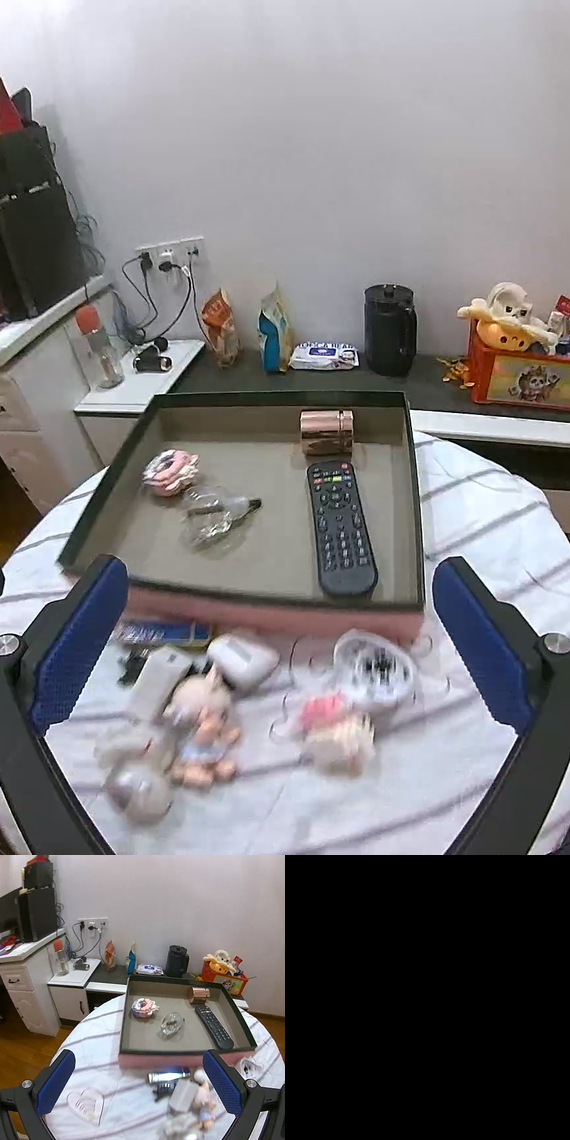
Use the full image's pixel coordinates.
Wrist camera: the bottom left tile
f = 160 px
**Question:** Is the pastel block toy at (144,1008) small enough across to fit a 5 in opening?
**Answer:** yes

**Question:** Which one's nearer, the silver tube at (166,1076) or the pastel block toy at (144,1008)?
**Answer:** the silver tube

